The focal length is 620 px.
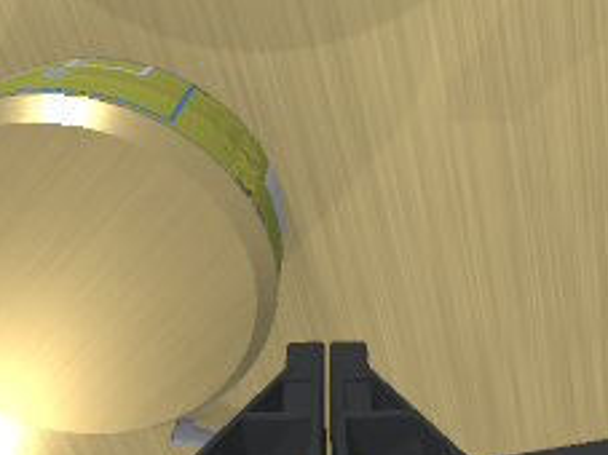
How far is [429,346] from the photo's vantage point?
183mm

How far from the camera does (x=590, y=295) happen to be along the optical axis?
172 millimetres

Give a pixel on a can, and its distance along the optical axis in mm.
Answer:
(84, 247), 128 mm

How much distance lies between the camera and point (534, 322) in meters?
0.178

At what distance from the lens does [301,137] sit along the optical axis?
151 mm

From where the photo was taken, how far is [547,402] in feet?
0.631
